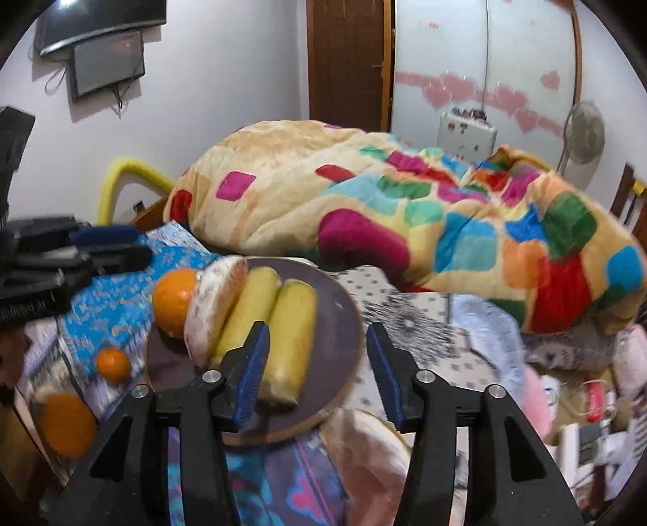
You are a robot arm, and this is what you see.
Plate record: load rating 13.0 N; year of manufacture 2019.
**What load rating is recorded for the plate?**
The recorded load rating of the plate is 13.0 N.

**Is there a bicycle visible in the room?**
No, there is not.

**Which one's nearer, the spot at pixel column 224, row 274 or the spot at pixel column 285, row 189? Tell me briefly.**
Closer: the spot at pixel column 224, row 274

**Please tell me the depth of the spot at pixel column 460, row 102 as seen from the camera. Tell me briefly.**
The depth is 126.1cm.

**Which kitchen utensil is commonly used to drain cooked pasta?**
A colander

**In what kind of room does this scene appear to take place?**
A bedroom

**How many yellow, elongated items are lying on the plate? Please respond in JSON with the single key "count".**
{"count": 2}

